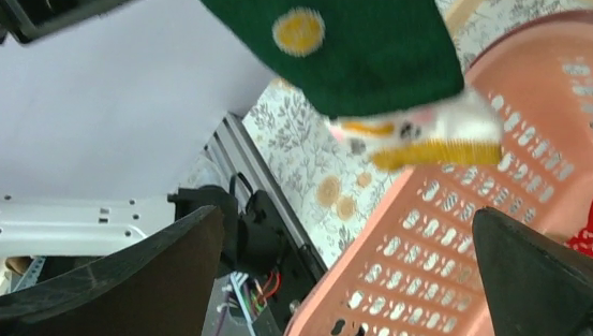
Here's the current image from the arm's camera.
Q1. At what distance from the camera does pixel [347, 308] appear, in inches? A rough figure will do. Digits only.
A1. 12

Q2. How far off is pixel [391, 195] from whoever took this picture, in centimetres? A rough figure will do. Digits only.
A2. 28

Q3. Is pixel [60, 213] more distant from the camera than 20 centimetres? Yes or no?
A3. Yes

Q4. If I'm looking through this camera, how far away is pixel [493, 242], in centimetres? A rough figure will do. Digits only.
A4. 12

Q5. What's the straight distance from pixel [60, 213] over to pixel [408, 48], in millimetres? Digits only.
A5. 417

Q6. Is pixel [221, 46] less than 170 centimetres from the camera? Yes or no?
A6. Yes

